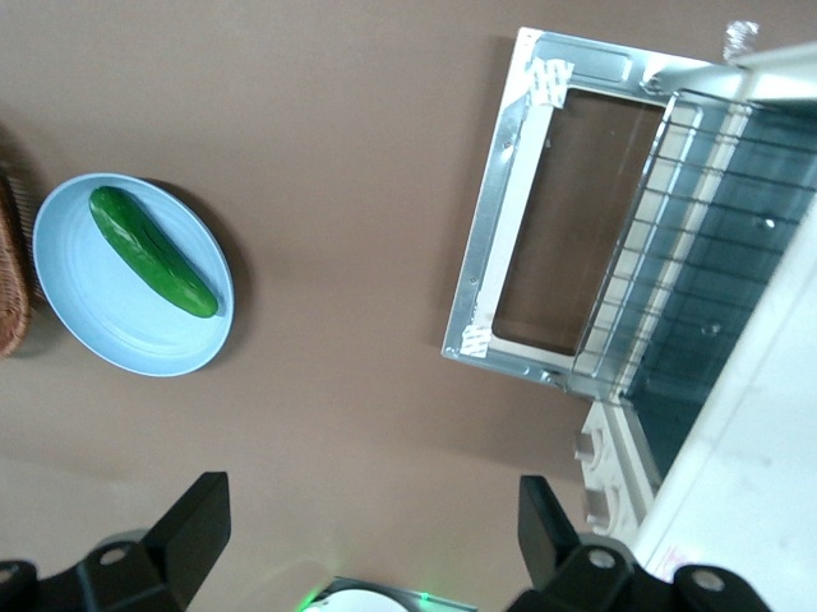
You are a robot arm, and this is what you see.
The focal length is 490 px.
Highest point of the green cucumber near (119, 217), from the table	4.5cm
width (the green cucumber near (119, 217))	4.6cm
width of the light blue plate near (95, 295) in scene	22.6cm
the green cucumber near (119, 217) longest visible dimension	15.7cm
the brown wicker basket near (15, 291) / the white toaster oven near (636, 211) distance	63.9cm
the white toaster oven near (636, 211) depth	39.9cm
